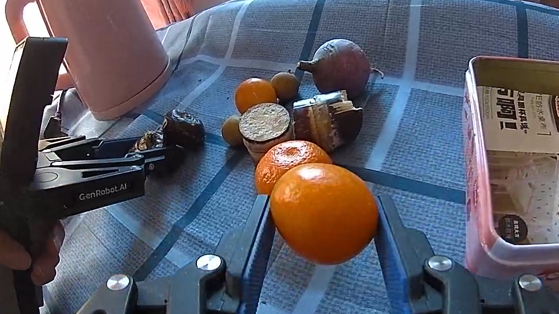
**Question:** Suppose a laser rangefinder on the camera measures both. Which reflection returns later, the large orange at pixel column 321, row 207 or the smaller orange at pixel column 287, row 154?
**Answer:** the smaller orange

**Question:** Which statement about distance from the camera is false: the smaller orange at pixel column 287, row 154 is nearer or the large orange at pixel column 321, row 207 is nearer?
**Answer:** the smaller orange is nearer

